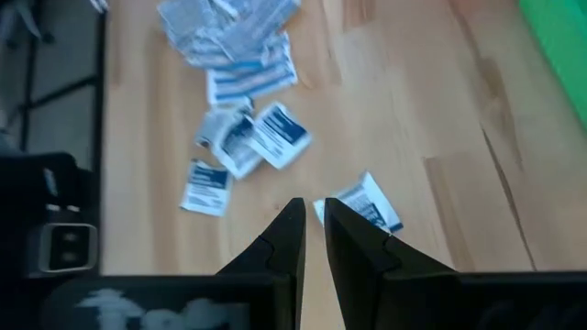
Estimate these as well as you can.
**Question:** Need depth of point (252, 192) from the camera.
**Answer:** Roughly 10.2in

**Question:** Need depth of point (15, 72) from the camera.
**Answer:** Roughly 76.7in

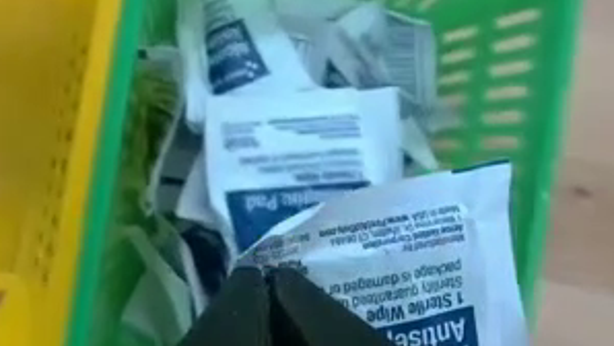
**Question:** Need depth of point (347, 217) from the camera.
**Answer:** Roughly 4.7in

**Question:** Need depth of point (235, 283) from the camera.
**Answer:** Roughly 3.8in

